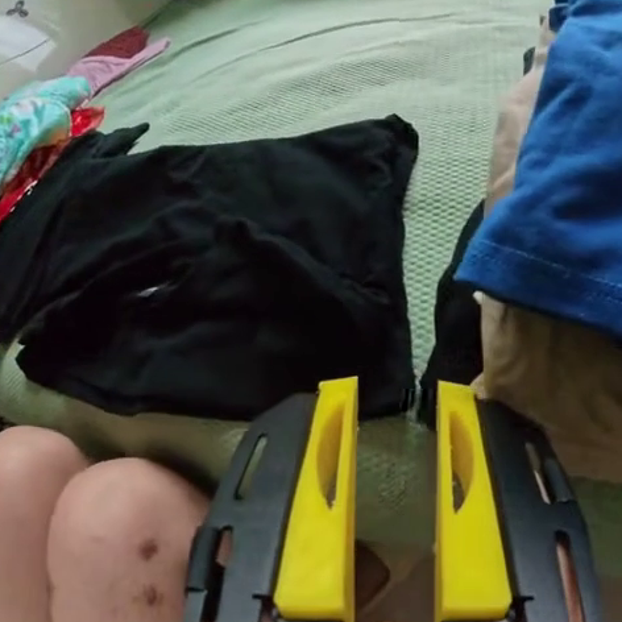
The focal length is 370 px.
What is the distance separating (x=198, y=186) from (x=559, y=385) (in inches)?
16.09

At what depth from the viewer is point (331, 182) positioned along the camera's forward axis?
0.33 meters

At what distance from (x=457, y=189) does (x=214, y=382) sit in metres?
0.25

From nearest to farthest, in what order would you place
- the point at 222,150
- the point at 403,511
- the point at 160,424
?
the point at 403,511 → the point at 160,424 → the point at 222,150

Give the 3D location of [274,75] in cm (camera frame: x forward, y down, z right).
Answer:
(52.2, -35.9, -7.2)

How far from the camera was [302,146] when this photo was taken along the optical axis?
381mm

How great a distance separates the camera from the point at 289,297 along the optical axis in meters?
0.28

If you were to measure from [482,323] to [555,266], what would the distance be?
0.05 m

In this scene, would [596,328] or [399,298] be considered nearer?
[596,328]

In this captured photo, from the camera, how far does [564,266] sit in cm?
10.6

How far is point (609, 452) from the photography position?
0.392ft

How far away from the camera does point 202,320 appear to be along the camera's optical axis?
31.4cm

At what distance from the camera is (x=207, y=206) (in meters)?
0.39

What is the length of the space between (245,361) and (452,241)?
0.597 feet

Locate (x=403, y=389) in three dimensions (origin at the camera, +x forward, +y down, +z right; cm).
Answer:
(21.3, 4.7, 5.6)

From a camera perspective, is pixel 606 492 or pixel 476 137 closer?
pixel 606 492

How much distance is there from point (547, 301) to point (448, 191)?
211mm

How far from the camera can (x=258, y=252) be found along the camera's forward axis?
0.31 m

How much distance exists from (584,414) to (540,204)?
0.09 m

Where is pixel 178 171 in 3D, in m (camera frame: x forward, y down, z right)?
(0.439, -0.172, -0.166)

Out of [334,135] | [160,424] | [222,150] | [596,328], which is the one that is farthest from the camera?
[222,150]

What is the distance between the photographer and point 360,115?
1.310 feet

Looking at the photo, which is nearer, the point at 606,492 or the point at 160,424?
the point at 606,492
